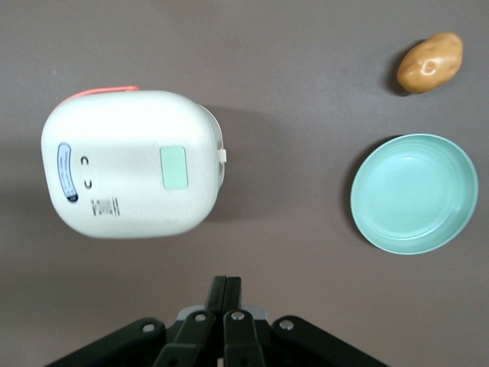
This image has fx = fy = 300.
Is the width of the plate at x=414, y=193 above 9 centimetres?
yes
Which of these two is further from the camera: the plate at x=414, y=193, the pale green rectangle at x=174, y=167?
plate
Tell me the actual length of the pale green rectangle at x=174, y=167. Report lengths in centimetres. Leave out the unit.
4.5
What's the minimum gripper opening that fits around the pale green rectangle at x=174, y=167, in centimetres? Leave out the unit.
2.6
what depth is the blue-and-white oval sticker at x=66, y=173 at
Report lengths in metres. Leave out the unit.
0.307
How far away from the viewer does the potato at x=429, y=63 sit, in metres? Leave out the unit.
0.399
